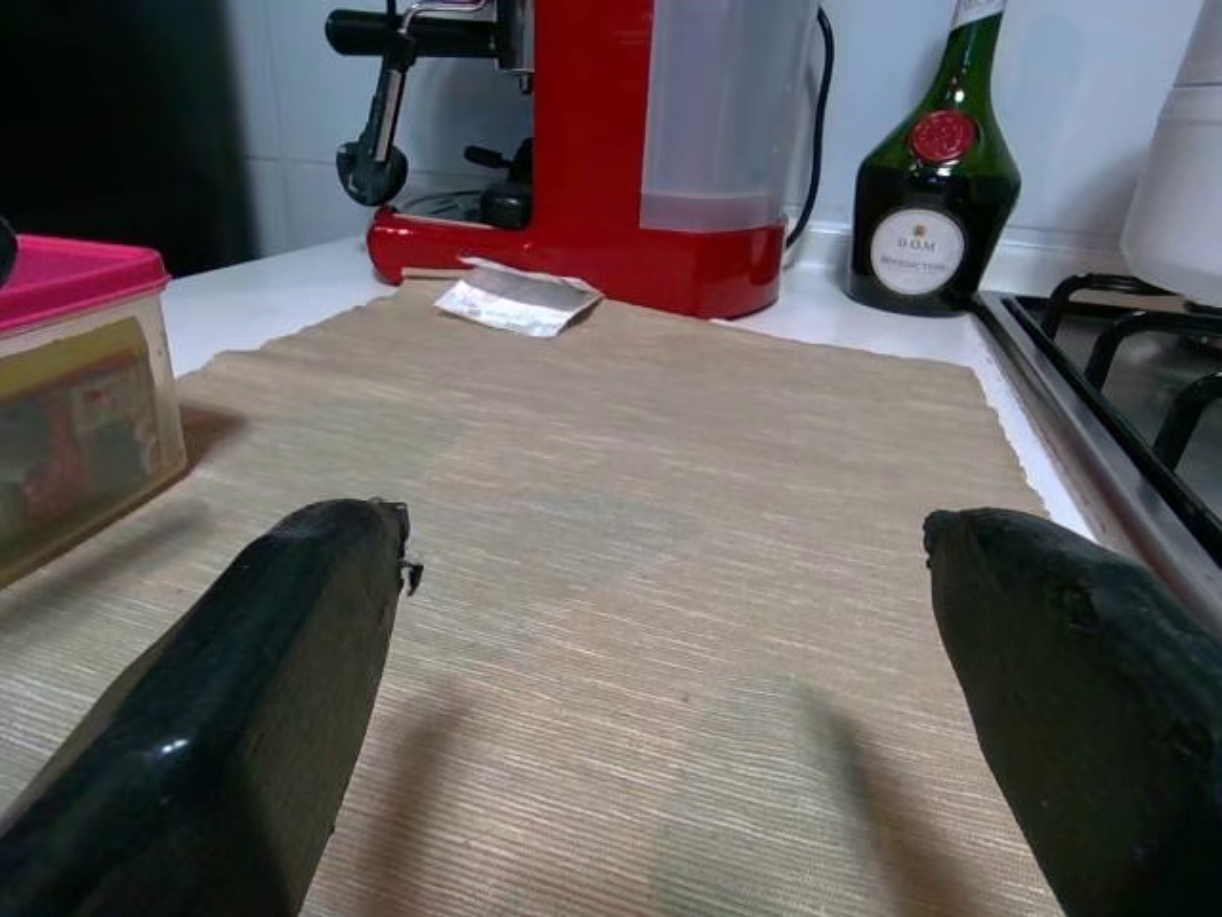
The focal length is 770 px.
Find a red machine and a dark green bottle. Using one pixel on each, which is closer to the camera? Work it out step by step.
Red machine: pixel (646, 182), depth ~ 42.2 cm
Dark green bottle: pixel (940, 182), depth ~ 47.2 cm
Comparison: 42.2 < 47.2
Answer: red machine
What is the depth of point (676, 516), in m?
0.237
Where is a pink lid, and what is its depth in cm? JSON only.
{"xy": [62, 277], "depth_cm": 18.7}
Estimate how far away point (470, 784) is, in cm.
14.0
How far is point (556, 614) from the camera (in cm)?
18.8
